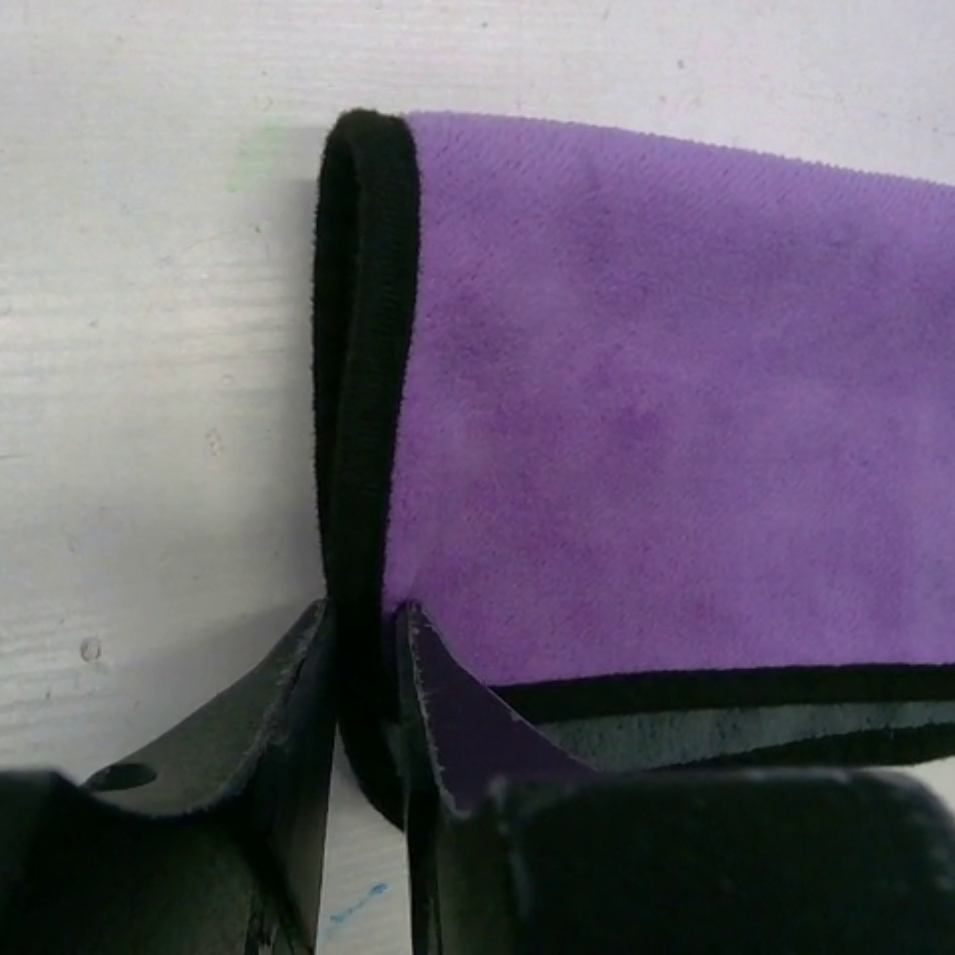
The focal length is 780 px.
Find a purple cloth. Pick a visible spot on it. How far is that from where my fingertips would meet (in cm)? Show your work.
Where the fingertips would meet: pixel (369, 612), depth ≈ 14.8 cm
Purple cloth: pixel (721, 402), depth ≈ 17.7 cm
Ahead = object depth - fingertip depth = 17.7 - 14.8 = 2.9 cm
Right of the fingertips ≈ 7.9 cm
Down from the fingertips ≈ -4.3 cm
Total distance = √(ahead² + right² + down²) = √(2.9² + 7.9² + (-4.3)²) = 9.5 cm
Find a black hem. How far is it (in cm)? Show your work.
Location: (367, 213)
Edge pixels: (352, 765), (370, 113)
Apparent span = √((370 - 352)² + (765 - 113)²) = 652 px
Actual span ≈ 12.5 cm
Distance = focal length · actual span / apparent span = 780 · 12.5 / 652 = 15.0 cm
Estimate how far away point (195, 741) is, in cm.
8.2
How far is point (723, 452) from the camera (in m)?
0.18
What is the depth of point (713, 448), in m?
0.18
